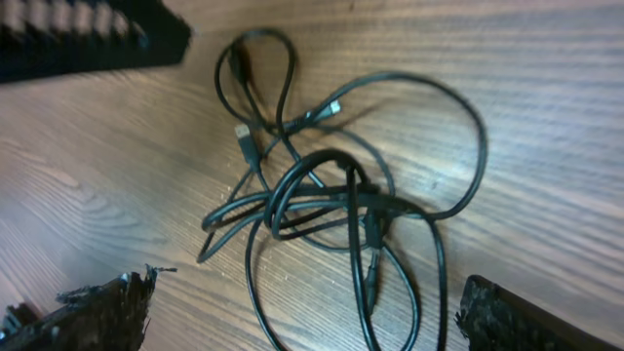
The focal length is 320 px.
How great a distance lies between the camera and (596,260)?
0.177 m

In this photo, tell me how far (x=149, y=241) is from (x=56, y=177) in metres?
0.223

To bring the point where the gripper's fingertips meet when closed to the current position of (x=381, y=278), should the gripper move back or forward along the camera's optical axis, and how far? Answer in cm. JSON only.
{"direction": "forward", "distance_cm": 13.6}

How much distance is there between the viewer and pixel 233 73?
0.305m

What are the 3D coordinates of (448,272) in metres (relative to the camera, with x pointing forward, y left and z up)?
(0.211, -0.093, -0.066)

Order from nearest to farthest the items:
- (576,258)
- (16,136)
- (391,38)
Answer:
(576,258)
(391,38)
(16,136)

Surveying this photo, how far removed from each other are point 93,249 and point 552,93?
0.489 meters

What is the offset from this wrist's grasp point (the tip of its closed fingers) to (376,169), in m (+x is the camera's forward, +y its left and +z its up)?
(0.143, -0.051, 0.039)

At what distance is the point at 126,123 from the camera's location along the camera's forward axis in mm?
382

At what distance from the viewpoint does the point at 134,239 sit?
0.359 metres

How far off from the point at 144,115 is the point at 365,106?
265 mm

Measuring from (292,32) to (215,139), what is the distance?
0.125 meters

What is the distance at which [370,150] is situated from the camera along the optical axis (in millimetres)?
240

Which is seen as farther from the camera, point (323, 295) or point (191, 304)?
point (191, 304)

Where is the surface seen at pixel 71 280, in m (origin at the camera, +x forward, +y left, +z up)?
(0.411, 0.312, -0.139)

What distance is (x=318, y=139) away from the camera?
0.858ft

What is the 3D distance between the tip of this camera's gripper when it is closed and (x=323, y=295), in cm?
16.7

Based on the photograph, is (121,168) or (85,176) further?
(85,176)

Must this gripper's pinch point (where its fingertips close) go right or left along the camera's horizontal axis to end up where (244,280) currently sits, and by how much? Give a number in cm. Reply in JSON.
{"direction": "left", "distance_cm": 5.9}

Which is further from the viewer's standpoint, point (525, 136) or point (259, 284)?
point (259, 284)

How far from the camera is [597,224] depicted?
7.00 inches

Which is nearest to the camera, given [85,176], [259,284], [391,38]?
[391,38]

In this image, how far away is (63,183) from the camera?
0.437 metres

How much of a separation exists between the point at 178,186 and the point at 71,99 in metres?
0.259

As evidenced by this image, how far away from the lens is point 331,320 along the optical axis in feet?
0.804

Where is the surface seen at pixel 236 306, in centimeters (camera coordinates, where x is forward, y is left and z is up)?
(28.7, 6.7, -12.1)

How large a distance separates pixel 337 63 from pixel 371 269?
164 millimetres
